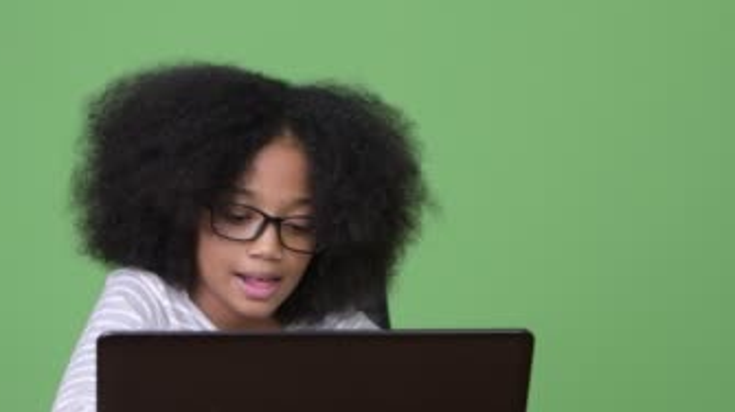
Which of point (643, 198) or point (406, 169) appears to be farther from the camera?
point (643, 198)

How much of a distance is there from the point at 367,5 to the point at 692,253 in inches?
37.4

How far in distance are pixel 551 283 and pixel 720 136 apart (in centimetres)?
52

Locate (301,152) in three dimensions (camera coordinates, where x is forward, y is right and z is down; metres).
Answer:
(2.34, -0.10, -0.08)

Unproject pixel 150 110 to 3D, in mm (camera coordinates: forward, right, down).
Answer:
(2411, -332, -146)

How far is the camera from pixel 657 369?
12.2ft

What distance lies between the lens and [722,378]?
12.4ft

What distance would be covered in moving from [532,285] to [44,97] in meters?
1.18

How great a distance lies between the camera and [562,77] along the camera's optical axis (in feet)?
11.9

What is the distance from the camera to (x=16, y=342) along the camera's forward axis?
137 inches

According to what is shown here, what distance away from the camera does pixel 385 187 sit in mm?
2436

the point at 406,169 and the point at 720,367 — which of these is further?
the point at 720,367

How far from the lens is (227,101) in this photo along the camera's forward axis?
236 cm

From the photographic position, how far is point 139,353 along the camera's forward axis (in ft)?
5.36

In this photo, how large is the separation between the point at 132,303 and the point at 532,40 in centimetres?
156

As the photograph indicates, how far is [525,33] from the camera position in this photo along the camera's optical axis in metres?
3.61

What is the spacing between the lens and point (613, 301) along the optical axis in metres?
3.68

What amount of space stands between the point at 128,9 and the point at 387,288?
116 centimetres

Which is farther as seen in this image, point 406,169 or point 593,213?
point 593,213

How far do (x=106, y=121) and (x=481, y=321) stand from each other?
1.42 meters

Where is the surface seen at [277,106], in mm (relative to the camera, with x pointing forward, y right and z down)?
(2396, -136, -151)
